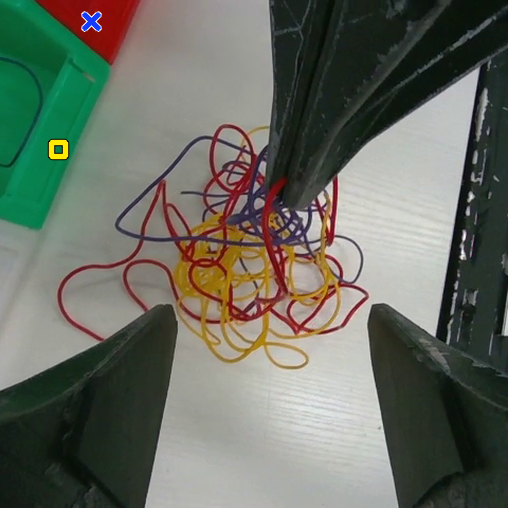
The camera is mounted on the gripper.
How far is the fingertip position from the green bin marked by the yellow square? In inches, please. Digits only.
8.5

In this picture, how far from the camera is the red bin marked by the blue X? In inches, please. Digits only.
11.3

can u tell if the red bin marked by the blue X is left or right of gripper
left

